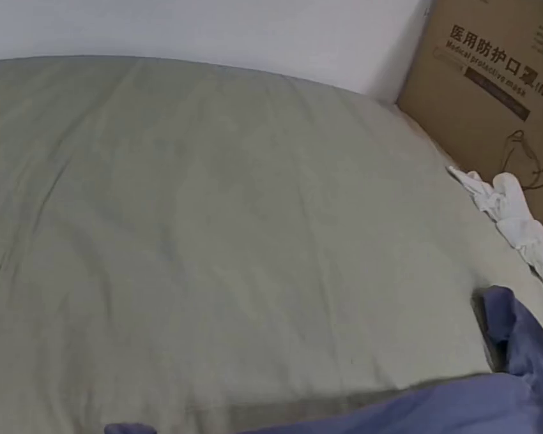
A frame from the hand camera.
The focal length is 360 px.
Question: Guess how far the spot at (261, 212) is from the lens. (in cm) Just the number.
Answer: 38.6

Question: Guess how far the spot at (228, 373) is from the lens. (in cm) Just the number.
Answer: 23.1

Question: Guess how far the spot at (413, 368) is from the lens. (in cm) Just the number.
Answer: 30.1

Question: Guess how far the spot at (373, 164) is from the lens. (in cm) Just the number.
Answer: 60.7

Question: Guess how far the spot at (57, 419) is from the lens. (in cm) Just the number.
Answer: 16.0

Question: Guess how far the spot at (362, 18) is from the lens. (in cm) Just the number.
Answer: 88.4

